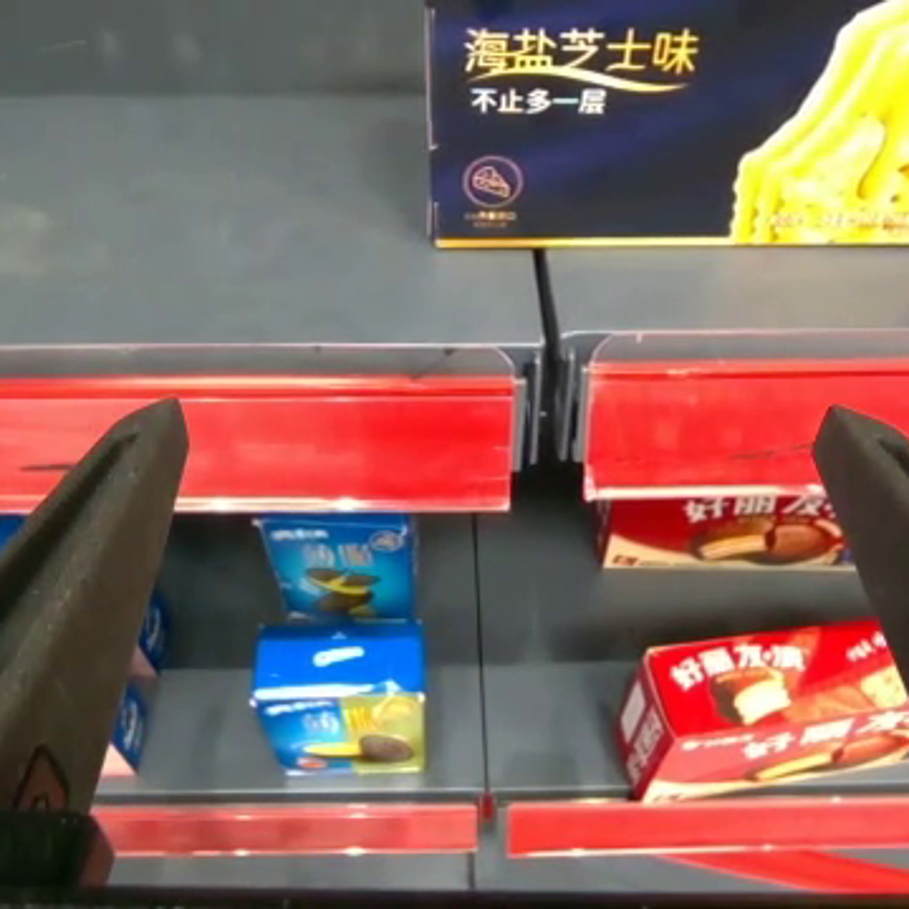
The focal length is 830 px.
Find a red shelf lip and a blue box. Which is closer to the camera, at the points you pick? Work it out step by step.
Red shelf lip: at (369, 443), depth ≈ 22.9 cm
Blue box: at (337, 698), depth ≈ 47.1 cm
Depths: 22.9 < 47.1
Answer: red shelf lip
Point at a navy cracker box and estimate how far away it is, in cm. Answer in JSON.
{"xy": [650, 122], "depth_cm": 22.0}
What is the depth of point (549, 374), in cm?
23.3
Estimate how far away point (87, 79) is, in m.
0.323
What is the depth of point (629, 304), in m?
0.232
